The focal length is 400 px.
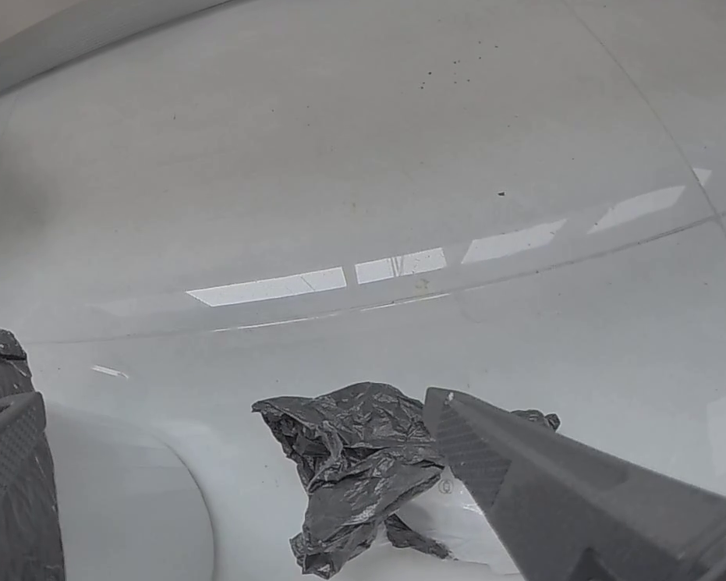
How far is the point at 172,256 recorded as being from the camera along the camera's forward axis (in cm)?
32.7

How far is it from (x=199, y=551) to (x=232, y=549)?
0.023 meters

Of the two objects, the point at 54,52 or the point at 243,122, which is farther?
the point at 54,52

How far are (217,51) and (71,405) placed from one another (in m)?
0.428

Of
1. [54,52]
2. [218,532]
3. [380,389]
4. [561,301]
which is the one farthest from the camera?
[54,52]

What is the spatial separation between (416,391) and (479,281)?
0.293 feet

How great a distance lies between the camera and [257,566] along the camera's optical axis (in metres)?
0.252

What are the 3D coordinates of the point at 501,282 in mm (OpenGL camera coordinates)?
(101, 3, -305)

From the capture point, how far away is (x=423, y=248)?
1.041ft

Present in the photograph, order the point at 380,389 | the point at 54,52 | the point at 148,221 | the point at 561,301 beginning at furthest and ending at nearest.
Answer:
the point at 54,52
the point at 148,221
the point at 561,301
the point at 380,389

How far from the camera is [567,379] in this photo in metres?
0.282

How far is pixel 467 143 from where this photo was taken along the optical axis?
343 millimetres

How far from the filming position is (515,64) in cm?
36.8

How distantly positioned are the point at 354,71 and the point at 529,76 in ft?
0.574

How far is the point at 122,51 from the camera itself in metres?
0.439

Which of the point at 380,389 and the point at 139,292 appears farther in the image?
the point at 139,292

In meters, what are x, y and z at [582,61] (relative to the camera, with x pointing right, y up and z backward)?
(0.237, 0.210, -0.364)

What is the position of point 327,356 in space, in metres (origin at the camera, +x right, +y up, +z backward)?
(-0.024, -0.047, -0.296)

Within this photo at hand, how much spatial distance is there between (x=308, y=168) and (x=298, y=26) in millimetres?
215

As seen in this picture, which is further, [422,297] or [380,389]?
[422,297]

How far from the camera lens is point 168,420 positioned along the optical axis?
0.284 m

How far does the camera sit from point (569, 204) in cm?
32.0

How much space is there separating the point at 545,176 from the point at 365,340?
19.6 cm
